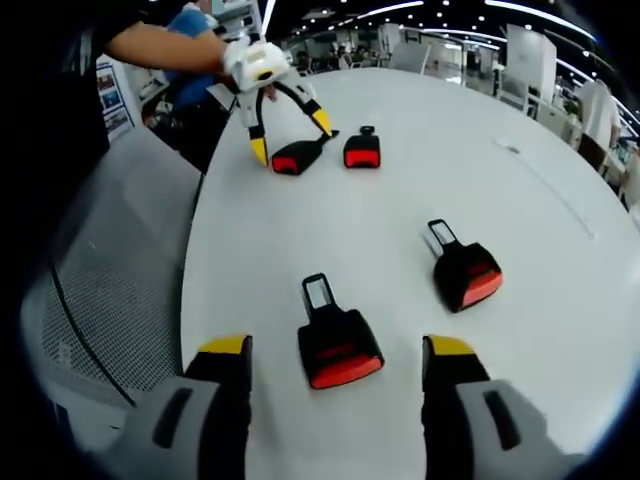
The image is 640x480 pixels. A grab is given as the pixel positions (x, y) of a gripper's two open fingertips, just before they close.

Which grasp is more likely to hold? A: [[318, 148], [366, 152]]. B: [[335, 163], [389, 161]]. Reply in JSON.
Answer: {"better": "B", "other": "finger_hits_object"}

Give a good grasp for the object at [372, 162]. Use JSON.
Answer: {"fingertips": [[340, 154], [387, 155]]}

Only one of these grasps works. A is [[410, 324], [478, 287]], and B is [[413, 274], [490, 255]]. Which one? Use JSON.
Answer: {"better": "B", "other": "finger_hits_object"}

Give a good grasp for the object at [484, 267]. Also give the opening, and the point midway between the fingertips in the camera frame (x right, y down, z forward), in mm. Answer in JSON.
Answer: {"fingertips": [[428, 317], [508, 280]], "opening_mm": 90, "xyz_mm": [118, 43, 137]}

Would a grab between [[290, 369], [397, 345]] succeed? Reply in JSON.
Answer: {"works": true}

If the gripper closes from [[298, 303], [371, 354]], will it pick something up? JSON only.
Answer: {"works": false, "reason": "finger_hits_object"}

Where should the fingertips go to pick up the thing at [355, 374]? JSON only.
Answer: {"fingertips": [[287, 338], [372, 307]]}

